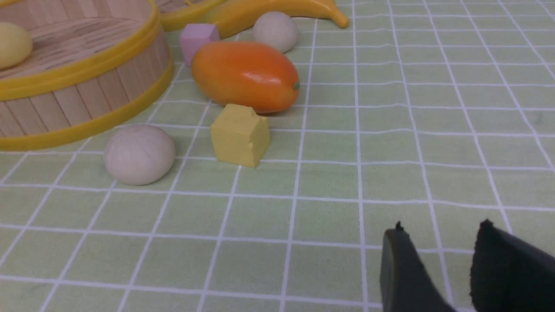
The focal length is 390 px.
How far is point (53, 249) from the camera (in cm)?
27.4
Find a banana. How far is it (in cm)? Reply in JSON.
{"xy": [234, 16], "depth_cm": 48.6}
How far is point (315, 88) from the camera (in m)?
0.40
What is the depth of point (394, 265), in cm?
9.2
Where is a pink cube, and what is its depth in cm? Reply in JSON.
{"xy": [199, 34], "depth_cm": 42.2}
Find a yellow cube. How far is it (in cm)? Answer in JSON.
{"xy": [239, 128], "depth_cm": 30.2}
